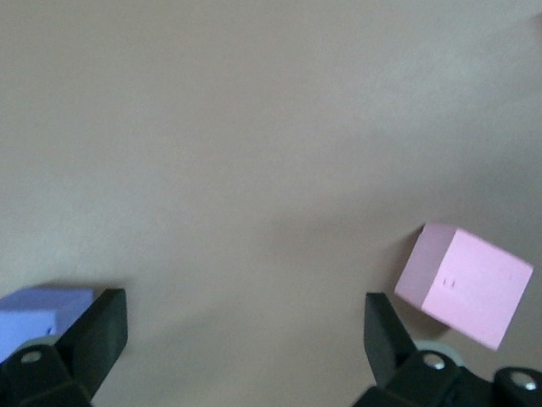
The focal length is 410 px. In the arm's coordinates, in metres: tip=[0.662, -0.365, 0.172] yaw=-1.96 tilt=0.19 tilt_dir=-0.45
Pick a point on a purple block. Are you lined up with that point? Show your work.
Purple block: at (21, 324)
Going straight down, the gripper lands at: (257, 256)
Gap right in the image: about -0.161 m
Gap up in the image: about -0.037 m
Image right, in the arm's axes = (cos(yaw), sin(yaw)) = (cos(-1.96), sin(-1.96)) = (-0.379, -0.925)
Image up, in the arm's axes = (-sin(yaw), cos(yaw)) = (0.925, -0.379)
Move = gap right * image right + gap up * image up = -0.161 * (-0.379, -0.925) + (-0.037) * (0.925, -0.379) = (0.027, 0.163) m
Goal = tip + move = (0.662, -0.365) + (0.027, 0.163) = (0.689, -0.202) m
Length of the move = sqrt(0.027^2 + 0.163^2) = 0.165 m
Lined up (within 0.02 m)? 0.165 >= 0.02, so no
